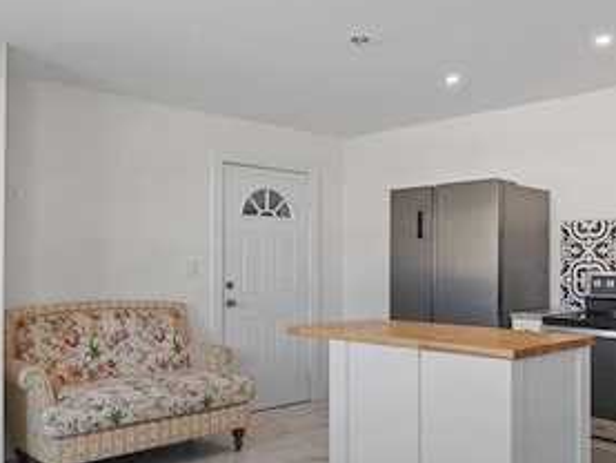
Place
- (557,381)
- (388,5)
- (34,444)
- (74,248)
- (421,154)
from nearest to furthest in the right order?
(557,381), (388,5), (34,444), (74,248), (421,154)

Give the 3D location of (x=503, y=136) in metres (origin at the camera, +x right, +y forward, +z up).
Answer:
(1.44, 4.81, 0.69)

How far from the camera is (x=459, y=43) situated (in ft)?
11.2

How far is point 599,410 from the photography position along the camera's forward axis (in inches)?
137

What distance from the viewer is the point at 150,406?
376 cm

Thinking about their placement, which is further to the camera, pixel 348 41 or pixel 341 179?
pixel 341 179

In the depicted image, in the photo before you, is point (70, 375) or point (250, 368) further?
point (250, 368)

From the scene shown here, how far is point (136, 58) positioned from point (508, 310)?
2.68 m

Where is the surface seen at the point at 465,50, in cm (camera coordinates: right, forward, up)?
(85, 353, 96)

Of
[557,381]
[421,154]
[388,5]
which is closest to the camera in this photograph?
[557,381]

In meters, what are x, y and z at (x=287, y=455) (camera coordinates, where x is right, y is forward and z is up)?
(-0.12, 4.11, -1.41)

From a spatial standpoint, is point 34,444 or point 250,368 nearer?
point 34,444

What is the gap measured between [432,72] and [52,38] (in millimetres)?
2088

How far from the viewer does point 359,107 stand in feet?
16.0

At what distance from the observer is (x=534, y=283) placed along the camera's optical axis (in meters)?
4.32

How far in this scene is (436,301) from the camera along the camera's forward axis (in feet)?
14.7

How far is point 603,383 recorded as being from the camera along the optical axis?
348cm

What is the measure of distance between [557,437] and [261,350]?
10.4 feet

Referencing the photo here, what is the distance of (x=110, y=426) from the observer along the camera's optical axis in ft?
11.9

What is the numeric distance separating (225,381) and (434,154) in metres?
2.47

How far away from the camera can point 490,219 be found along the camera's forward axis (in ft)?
13.6

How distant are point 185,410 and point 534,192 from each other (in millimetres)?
2638

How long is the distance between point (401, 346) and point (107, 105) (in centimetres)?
298
